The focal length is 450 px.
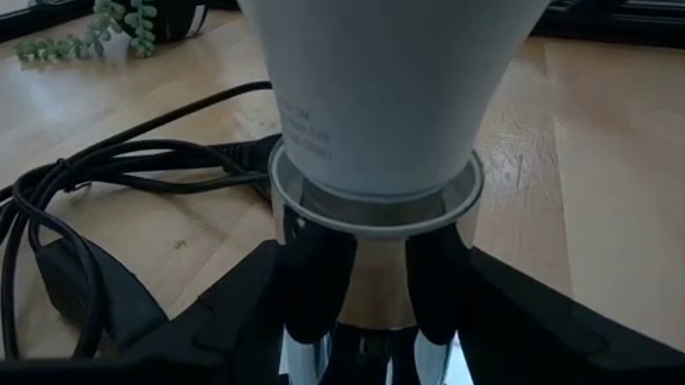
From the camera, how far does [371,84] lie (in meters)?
0.059

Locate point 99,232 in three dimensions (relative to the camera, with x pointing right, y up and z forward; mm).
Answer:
(-104, -17, 189)

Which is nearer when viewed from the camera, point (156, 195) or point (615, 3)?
point (156, 195)

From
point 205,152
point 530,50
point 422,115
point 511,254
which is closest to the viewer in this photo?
point 422,115

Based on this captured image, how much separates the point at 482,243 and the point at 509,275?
10.4 centimetres

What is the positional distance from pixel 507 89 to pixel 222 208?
0.217 meters

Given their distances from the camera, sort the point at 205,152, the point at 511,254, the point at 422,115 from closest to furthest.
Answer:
the point at 422,115 → the point at 511,254 → the point at 205,152

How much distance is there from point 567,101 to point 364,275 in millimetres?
270

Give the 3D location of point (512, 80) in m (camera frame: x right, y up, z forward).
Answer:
(0.123, 0.081, 0.329)

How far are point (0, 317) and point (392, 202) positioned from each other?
0.505ft

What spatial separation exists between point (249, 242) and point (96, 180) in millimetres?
86

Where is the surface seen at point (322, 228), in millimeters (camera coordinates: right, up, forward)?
(-3, -6, 77)

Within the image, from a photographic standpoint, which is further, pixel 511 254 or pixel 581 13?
pixel 581 13

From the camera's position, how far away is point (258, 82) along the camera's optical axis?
0.994 feet

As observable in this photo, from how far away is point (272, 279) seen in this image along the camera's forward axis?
83 millimetres

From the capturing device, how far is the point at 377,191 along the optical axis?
0.246 ft

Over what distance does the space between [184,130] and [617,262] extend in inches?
8.86

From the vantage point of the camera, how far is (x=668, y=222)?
0.646 ft

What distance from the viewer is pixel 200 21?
1.317 ft

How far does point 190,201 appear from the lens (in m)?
0.207

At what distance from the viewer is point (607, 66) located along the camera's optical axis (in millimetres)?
351

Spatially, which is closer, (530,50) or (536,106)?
(536,106)

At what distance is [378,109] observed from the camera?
0.204 ft
